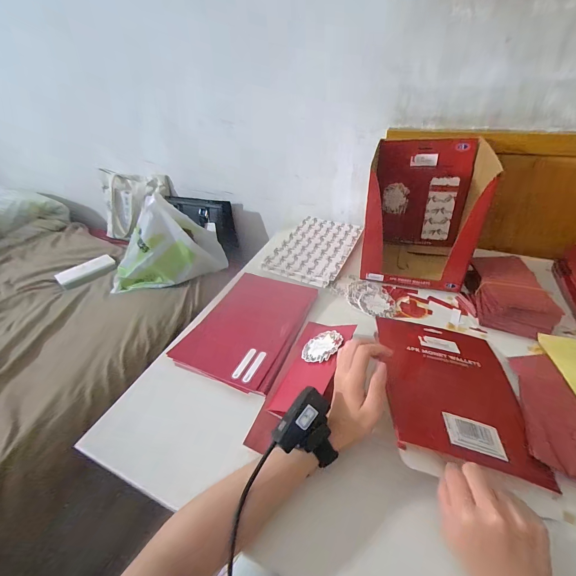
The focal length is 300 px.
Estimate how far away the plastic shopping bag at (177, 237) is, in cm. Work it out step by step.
Edges: (117, 266), (228, 266)
Real size ≈ 31.2 cm
Size in pixels = 228 − 117 = 111 px
Depth = focal length × real size / size in pixels = 300 × 31.2 / 111 = 84.3 cm
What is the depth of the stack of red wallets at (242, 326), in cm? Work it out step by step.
Edges: (268, 277), (214, 379)
Real size ≈ 22.0 cm
Size in pixels = √((268 − 214)² + (379 − 277)²) = 115 px
Depth = focal length × real size / size in pixels = 300 × 22.0 / 115 = 57.4 cm
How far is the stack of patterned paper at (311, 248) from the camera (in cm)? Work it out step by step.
Edges: (266, 255), (335, 280)
Real size ≈ 18.6 cm
Size in pixels = √((335 − 266)² + (280 − 255)²) = 73 px
Depth = focal length × real size / size in pixels = 300 × 18.6 / 73 = 76.4 cm
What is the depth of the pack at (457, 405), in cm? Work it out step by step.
Edges: (376, 318), (559, 493)
Real size ≈ 35.3 cm
Size in pixels = √((559 − 376)² + (493 − 318)²) = 253 px
Depth = focal length × real size / size in pixels = 300 × 35.3 / 253 = 41.9 cm
